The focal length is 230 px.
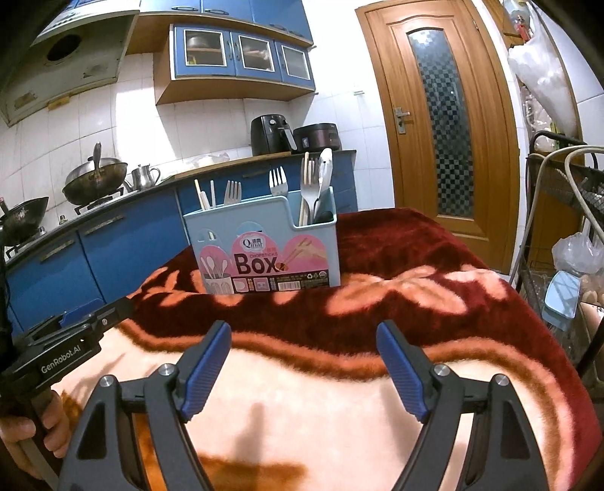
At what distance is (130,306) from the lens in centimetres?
15.7

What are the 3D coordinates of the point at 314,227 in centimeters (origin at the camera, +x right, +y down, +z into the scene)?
(1.3, -3.7, 24.9)

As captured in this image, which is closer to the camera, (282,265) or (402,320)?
(402,320)

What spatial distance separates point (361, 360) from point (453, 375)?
0.10 m

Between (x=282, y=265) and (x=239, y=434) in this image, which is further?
(x=282, y=265)

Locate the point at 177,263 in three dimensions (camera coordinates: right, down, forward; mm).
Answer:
(-261, 4, 435)

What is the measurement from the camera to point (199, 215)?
26.1cm

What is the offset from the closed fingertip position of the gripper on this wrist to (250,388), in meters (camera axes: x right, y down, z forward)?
(-0.040, 0.056, 0.020)

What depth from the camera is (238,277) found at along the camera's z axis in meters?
0.28

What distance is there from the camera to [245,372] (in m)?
0.16

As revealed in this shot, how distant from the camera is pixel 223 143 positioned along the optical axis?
50.90 inches

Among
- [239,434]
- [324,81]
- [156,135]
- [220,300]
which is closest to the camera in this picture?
[239,434]

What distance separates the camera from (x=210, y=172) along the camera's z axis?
779mm

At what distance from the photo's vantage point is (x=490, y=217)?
1.06 metres

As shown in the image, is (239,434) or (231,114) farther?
(231,114)

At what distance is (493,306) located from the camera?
0.16 m

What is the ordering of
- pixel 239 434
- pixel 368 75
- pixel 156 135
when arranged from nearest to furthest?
pixel 239 434, pixel 156 135, pixel 368 75

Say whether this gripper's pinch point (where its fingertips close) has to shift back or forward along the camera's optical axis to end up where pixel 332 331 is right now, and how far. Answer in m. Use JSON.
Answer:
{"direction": "forward", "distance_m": 0.065}

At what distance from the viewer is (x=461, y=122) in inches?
37.14

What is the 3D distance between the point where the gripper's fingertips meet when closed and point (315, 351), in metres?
0.06

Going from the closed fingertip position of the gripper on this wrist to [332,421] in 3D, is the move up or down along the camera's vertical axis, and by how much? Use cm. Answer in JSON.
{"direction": "down", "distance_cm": 6.0}

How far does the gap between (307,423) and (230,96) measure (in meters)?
1.68

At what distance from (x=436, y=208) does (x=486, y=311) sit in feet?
4.57

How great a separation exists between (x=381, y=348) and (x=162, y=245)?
2.611 feet

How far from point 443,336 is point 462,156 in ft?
4.63

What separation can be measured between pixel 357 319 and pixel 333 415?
9.8cm

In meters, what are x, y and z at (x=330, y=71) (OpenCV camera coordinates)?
(0.209, -1.399, 1.271)
